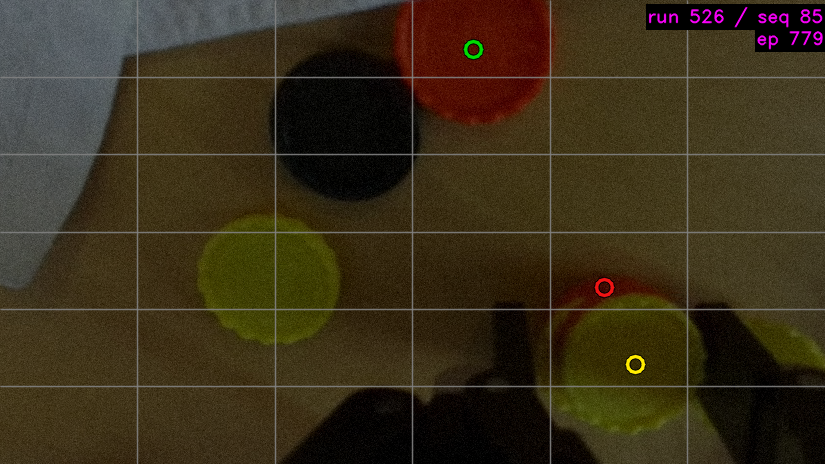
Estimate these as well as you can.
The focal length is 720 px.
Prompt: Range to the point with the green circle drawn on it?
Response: about 14.4 centimetres

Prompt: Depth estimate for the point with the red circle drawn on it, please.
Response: about 16.3 centimetres

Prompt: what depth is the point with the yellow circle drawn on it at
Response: about 15.6 centimetres

